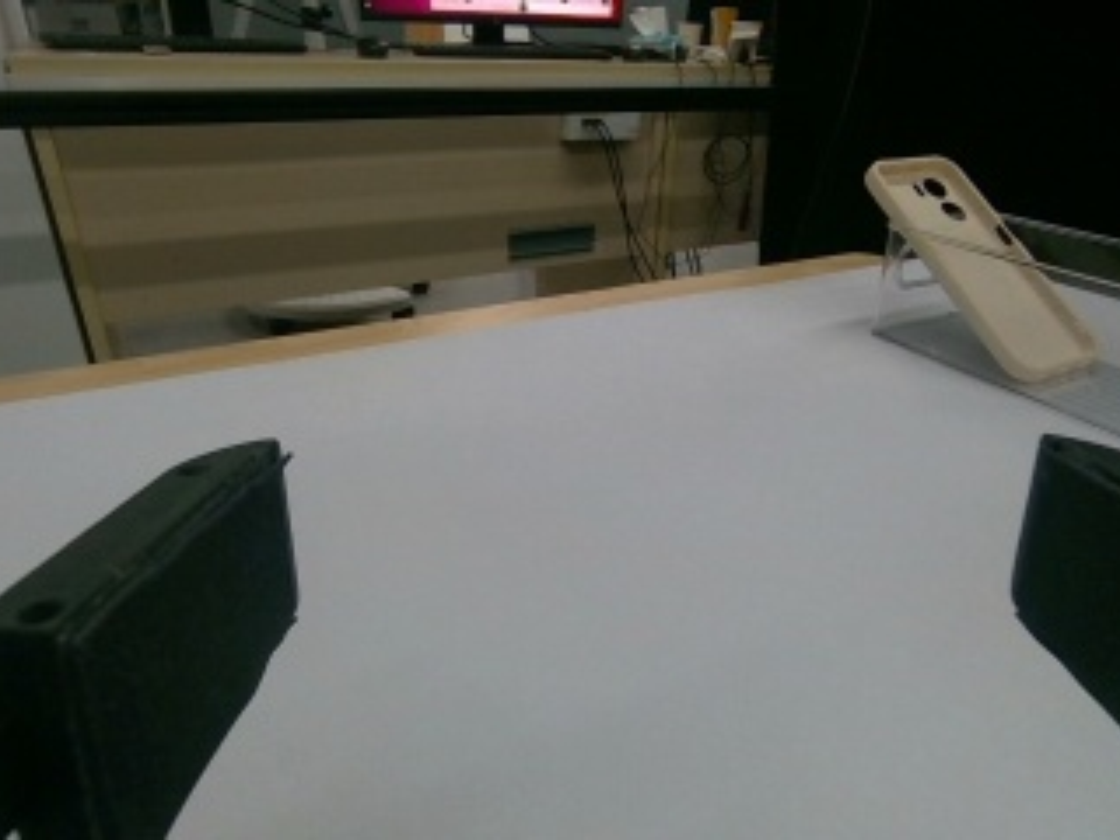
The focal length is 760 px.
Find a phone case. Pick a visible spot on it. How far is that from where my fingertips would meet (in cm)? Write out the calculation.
Where the fingertips would meet: at (640, 463), depth ≈ 11.2 cm
Phone case: at (1030, 330), depth ≈ 44.0 cm
Ahead = object depth - fingertip depth = 44.0 - 11.2 = 32.8 cm
Right of the fingertips ≈ 25.9 cm
Down from the fingertips ≈ -5.8 cm
Total distance = sqrt(ahead^2 + right^2 + down^2) = sqrt(32.8^2 + 25.9^2 + (-5.8)^2) = 42.2 cm
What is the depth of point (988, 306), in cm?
43.8
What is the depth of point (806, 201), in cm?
150.0
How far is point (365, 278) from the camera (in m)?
1.508
